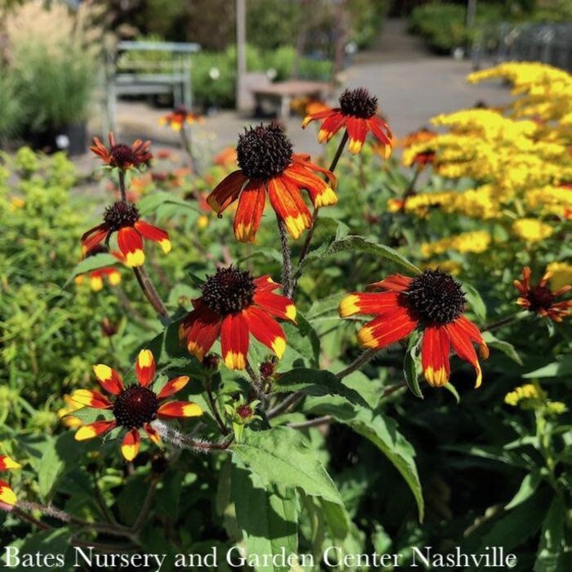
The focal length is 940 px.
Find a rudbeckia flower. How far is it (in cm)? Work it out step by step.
Location: (423, 314)
Edges: (353, 292), (487, 351)
Span in the image = sqrt((487 - 353)^2 + (351 - 292)^2) = 146 px
Actual span ≈ 6.4 cm
Depth = focal length * actual span / span in the image = 940 * 6.4 / 146 = 41.2 cm
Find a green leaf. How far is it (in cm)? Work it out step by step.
Location: (360, 248)
Edges: (310, 252), (419, 270)
Span in the image = sqrt((419 - 310)^2 + (270 - 252)^2) = 110 px
Actual span ≈ 5.0 cm
Depth = focal length * actual span / span in the image = 940 * 5.0 / 110 = 42.7 cm
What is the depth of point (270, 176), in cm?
41.6
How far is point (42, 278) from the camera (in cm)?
57.9
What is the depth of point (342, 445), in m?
0.54
